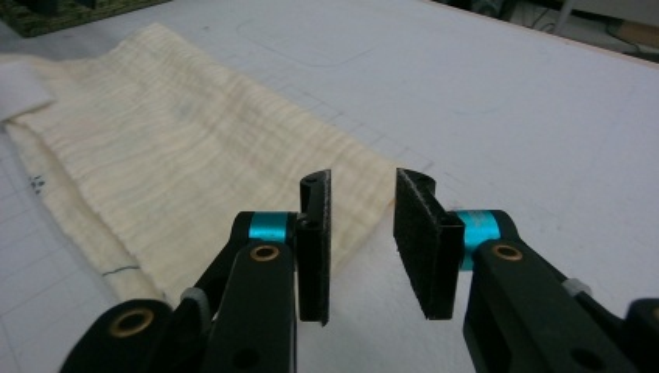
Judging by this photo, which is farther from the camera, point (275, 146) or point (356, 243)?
point (275, 146)

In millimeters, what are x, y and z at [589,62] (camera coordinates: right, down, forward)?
(244, -115, 314)

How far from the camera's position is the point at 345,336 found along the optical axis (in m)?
0.14

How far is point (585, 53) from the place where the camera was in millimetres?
328

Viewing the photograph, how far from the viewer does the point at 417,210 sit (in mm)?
81

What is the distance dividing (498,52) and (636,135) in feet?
0.47

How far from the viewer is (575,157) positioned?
0.22m

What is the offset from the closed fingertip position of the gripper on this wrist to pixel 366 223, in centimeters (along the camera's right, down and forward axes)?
(1.0, 1.3, 6.4)

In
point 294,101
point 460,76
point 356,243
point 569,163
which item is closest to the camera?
point 356,243

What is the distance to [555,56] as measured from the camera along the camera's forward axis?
0.32 metres

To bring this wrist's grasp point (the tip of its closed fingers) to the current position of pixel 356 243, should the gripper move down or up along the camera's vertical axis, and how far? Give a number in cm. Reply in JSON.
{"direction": "down", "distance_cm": 2.2}

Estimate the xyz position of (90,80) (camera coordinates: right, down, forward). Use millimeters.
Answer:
(-202, -90, 284)

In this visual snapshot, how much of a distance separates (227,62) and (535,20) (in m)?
2.12

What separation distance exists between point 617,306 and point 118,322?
18.8 cm

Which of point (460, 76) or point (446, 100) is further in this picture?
point (460, 76)

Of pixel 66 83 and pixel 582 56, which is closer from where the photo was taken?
pixel 66 83

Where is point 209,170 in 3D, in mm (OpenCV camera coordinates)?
(-74, -10, 207)

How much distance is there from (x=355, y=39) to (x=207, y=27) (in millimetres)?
162

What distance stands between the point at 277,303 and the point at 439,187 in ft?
0.53

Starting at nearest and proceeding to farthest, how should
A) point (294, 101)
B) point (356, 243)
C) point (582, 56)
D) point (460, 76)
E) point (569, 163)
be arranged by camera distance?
point (356, 243) → point (569, 163) → point (294, 101) → point (460, 76) → point (582, 56)

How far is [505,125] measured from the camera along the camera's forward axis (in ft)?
0.80

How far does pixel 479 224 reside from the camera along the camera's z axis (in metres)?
0.07

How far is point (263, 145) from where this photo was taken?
0.22 metres

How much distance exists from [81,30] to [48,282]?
1.052 ft

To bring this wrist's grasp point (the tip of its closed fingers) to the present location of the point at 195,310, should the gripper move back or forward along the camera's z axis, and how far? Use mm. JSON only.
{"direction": "back", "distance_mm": 52}

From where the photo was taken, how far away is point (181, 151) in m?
0.22

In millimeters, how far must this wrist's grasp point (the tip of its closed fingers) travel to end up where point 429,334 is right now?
69
